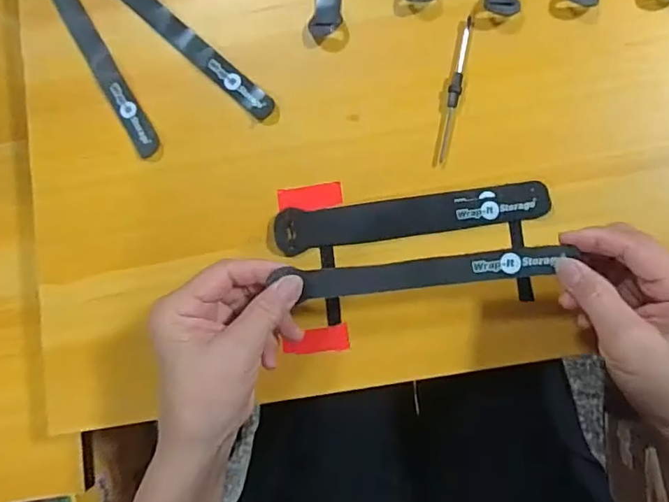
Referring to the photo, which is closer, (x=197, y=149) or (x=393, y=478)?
(x=197, y=149)

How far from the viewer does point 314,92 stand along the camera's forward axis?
394mm

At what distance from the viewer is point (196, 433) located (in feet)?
1.014

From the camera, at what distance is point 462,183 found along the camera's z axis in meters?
0.375

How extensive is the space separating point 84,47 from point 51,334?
8.94 inches

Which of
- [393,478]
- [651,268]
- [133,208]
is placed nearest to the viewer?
[651,268]

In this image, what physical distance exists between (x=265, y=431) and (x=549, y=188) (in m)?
0.309

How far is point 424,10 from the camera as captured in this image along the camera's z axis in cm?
37.9

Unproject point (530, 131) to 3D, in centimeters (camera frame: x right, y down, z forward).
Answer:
(14.8, -9.1, 37.2)

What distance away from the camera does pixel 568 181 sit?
0.362m

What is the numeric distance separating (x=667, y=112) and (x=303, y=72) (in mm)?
276

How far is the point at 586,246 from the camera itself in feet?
1.001

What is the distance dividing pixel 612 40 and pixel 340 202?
0.791 feet

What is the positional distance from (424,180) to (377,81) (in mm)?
86

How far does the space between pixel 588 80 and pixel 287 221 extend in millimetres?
252

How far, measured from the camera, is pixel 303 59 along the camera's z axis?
0.397 meters

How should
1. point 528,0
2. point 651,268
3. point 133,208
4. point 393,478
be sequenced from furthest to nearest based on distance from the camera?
point 393,478 → point 133,208 → point 528,0 → point 651,268

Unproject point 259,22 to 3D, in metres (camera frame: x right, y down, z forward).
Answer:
(-0.060, -0.183, 0.403)

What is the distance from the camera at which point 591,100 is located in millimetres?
369

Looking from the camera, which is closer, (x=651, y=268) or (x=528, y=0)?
(x=651, y=268)

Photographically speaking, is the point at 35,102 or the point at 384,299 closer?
the point at 384,299

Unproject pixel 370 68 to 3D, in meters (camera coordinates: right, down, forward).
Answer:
(0.028, -0.142, 0.388)

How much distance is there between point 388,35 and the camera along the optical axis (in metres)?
0.386
